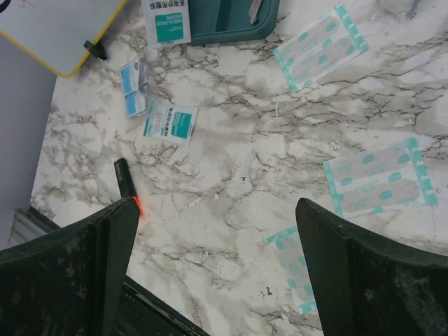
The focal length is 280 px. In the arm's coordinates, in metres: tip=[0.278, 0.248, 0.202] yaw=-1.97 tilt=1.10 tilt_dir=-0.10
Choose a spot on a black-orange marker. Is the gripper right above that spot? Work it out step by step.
Black-orange marker: pixel (127, 187)
Spot straight below the gripper: (306, 207)
Offset right in the picture ≈ -0.280 m
Offset up in the picture ≈ 0.038 m
Picture right, in the arm's axes = (cos(yaw), sin(yaw)) = (cos(-1.97), sin(-1.97)) = (-0.389, -0.921)
Picture up, in the arm's axes = (-sin(yaw), cos(yaw)) = (0.921, -0.389)
Move = offset right · picture right + offset up · picture up = -0.280 · (-0.389, -0.921) + 0.038 · (0.921, -0.389) = (0.144, 0.243) m
Target = tip + move = (0.278, 0.248) + (0.144, 0.243) = (0.422, 0.491) m
Length of the move = √(0.144² + 0.243²) = 0.282 m
Lined up (within 0.02 m)? 0.282 ≥ 0.02, so no
